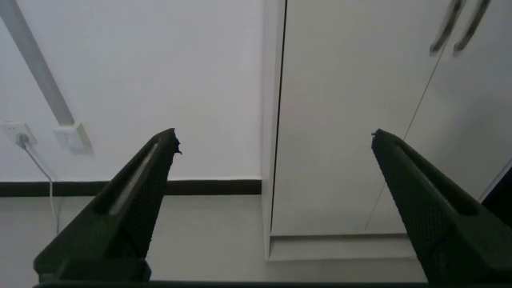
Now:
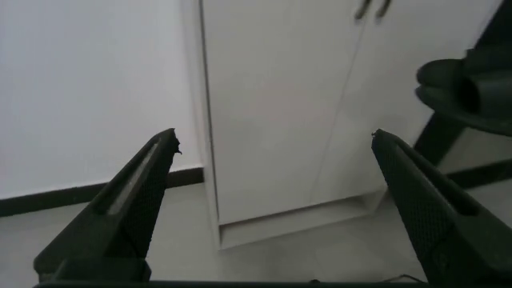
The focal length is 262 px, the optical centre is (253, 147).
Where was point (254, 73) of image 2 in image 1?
[327, 93]
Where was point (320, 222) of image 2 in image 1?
[373, 255]
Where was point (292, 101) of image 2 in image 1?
[359, 122]
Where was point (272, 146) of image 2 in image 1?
[334, 163]
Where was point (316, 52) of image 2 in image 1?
[388, 79]
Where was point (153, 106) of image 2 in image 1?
[228, 117]
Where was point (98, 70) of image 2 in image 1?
[190, 82]
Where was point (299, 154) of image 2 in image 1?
[360, 176]
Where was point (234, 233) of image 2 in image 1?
[284, 247]
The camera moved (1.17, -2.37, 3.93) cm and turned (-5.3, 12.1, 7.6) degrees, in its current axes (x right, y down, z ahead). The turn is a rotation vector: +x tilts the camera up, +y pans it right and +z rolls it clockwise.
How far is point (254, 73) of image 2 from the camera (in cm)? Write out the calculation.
Match in image 1: (327, 93)
Lens distortion: small
Corrected for the turn = (327, 93) rotated by (5.3, -12.1, -7.6) degrees = (262, 64)
Disparity in y = 64 - 73 = -9 px, too small to triangulate
Depth by eye ~ 32.6 cm
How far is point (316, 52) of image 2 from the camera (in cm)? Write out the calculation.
Match in image 1: (388, 79)
Lens distortion: small
Corrected for the turn = (388, 79) rotated by (5.3, -12.1, -7.6) degrees = (316, 46)
Disparity in y = 46 - 52 = -6 px, too small to triangulate
Depth by eye ~ 33.7 cm
